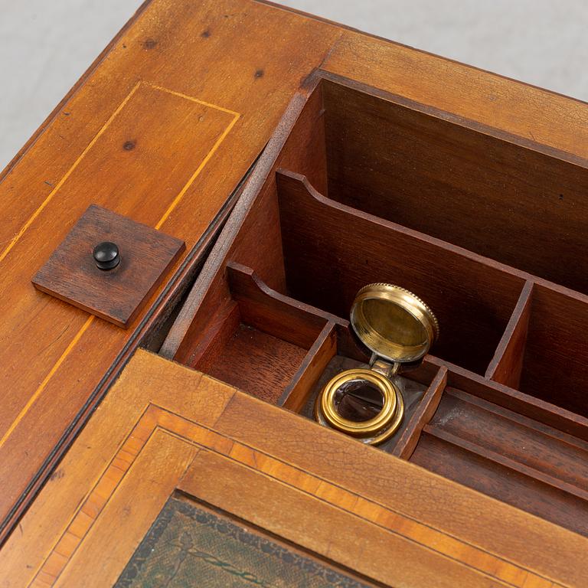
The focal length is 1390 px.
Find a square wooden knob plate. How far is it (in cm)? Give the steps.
Location: (116, 281)
Endpoints: (34, 282), (184, 247)
Size in the image = sqrt((184 - 34)**2 + (282 - 247)**2) = 154 px
Real size ~ 7.1 cm
Depth = focal length * real size / size in the image = 1390 * 7.1 / 154 = 64.1 cm
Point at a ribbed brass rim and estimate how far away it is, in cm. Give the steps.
Location: (398, 330)
Endpoints: (355, 296), (429, 347)
Size in the image = sqrt((429 - 355)**2 + (347 - 296)**2) = 90 px
Real size ~ 4.1 cm
Depth = focal length * real size / size in the image = 1390 * 4.1 / 90 = 63.3 cm
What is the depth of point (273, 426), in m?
0.575
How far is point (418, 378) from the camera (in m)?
0.653
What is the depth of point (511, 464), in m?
0.621
